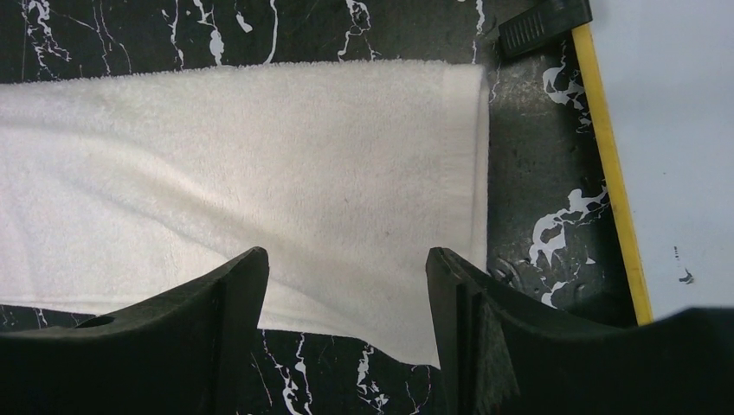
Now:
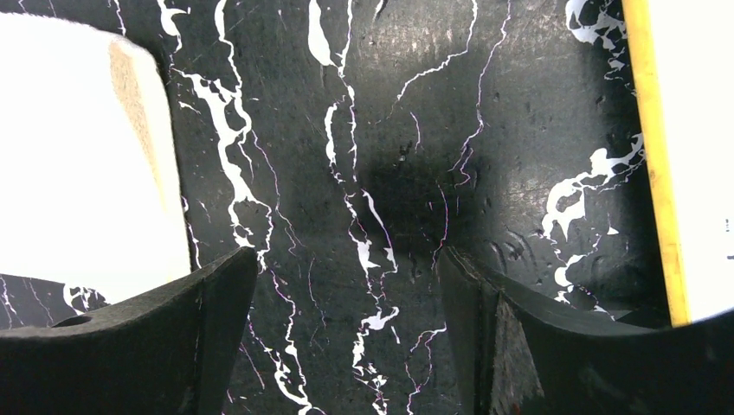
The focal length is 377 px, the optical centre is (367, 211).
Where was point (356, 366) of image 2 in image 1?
[360, 384]
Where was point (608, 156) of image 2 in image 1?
[582, 195]
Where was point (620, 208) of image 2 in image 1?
[595, 241]
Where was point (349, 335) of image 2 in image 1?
[355, 353]
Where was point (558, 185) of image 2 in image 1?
[542, 219]
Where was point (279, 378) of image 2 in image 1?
[286, 395]
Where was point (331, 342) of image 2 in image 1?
[338, 360]
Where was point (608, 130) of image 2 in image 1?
[582, 174]
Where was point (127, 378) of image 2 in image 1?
on the gripper
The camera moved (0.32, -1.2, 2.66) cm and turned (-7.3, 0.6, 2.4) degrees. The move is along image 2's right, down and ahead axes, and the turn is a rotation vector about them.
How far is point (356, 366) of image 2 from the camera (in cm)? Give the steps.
Match in image 1: (360, 384)
Lens distortion: small
Without the rotation = (360, 384) rotated by (7.3, -0.6, -2.4) degrees = (362, 329)
Shift in y = 329 - 366 = -37 px
Pixels from centre = 329 - 211 = 118 px
Depth = (focal length · move down - pixels from centre · move ahead) / shift = (377 · (-1.2) - 118 · 2.66) / (-37) = (-452.4 - 313.88) / (-37) = -766.28 / (-37) = 20.7 cm
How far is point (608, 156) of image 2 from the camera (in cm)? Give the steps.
Match in image 1: (582, 195)
Lens distortion: small
Without the rotation = (582, 195) rotated by (7.3, -0.6, -2.4) degrees = (578, 138)
Shift in x = 578 - 608 = -30 px
Pixels from centre = 578 - 367 = 211 px
Depth = (focal length · move right - pixels from centre · move ahead) / shift = (377 · 0.32 - 211 · 2.66) / (-30) = (120.64 - 561.26) / (-30) = -440.62 / (-30) = 14.7 cm
